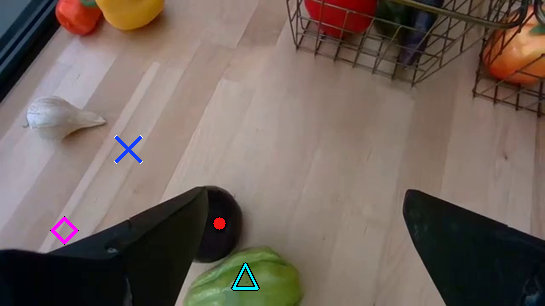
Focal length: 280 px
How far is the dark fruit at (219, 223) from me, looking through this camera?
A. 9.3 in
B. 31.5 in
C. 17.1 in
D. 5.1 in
A
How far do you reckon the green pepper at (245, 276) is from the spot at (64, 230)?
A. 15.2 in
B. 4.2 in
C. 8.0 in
C
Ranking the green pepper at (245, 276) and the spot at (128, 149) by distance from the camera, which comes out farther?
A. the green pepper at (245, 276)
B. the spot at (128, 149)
B
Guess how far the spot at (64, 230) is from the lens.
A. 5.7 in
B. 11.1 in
B
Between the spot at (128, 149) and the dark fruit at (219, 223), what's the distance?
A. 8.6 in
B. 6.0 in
B
